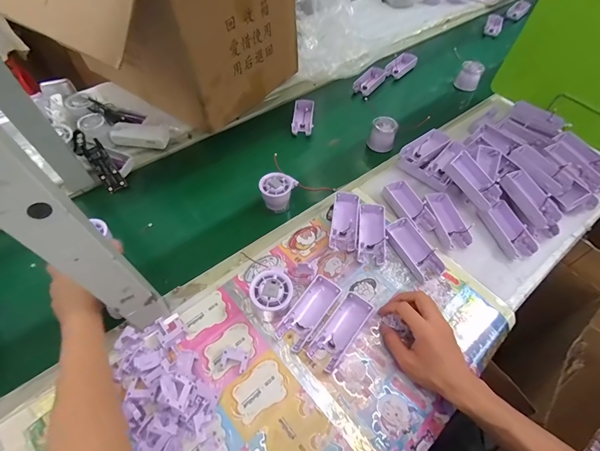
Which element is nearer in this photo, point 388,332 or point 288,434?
point 288,434

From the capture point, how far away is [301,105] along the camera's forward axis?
2.431 ft

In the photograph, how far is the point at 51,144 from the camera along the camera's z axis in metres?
0.527

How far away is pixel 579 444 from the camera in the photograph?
0.735 meters

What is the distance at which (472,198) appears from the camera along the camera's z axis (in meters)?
0.537

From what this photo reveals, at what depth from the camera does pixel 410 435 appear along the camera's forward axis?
1.267 feet

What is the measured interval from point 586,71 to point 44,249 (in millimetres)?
977

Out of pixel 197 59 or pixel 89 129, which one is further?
pixel 89 129

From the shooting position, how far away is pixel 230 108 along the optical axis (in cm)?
69.7

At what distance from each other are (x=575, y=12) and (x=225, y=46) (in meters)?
0.641

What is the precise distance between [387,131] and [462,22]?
643 millimetres

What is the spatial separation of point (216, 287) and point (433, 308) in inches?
12.34

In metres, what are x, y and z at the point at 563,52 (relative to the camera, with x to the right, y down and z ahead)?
(0.561, -0.367, 0.664)

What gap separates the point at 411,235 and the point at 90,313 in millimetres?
466

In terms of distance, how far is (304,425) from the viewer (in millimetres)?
383

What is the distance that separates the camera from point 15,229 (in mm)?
236

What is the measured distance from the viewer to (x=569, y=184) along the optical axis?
0.536 m

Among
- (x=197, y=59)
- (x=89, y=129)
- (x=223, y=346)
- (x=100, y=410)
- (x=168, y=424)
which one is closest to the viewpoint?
(x=100, y=410)

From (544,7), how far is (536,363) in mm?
827

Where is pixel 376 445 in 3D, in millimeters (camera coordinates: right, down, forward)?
(93, 264, 375)

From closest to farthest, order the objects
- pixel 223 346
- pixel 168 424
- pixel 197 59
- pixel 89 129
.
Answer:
pixel 168 424 < pixel 223 346 < pixel 197 59 < pixel 89 129

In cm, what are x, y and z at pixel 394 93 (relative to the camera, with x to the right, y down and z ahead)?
(26.7, -37.1, 87.9)
